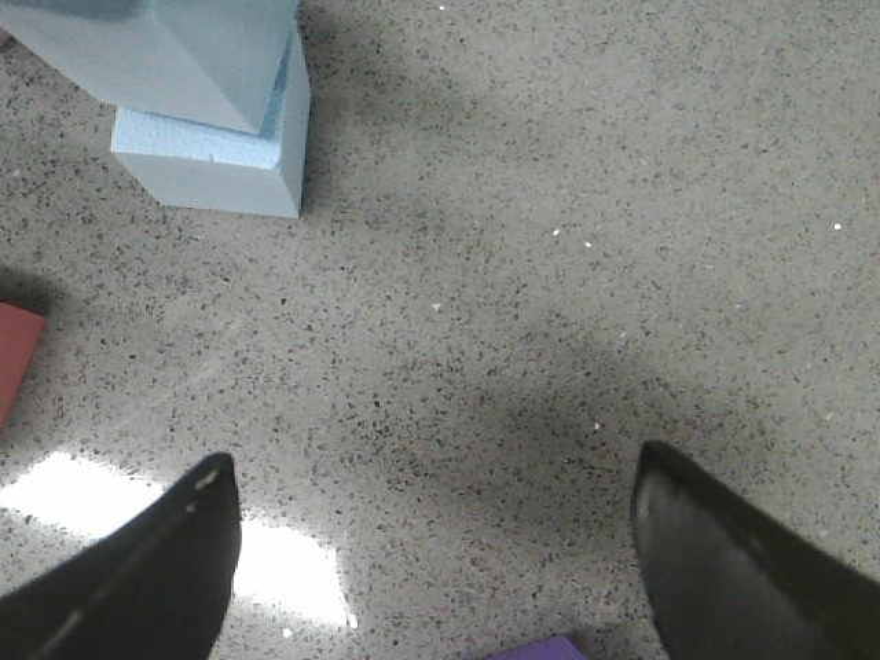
Advance the TCP 11 centimetres along its approach direction: would it remain short of the pale blue block at pixel (194,165)? Answer: yep
For pointing straight at the pale blue block at pixel (194,165), is the needed shift up or down in the camera frame? Answer: up
What lateral offset do the fingertips have to make up to be aligned with the pale blue block at pixel (194,165), in centimetres? A rough figure will do. Answer: left 9 centimetres
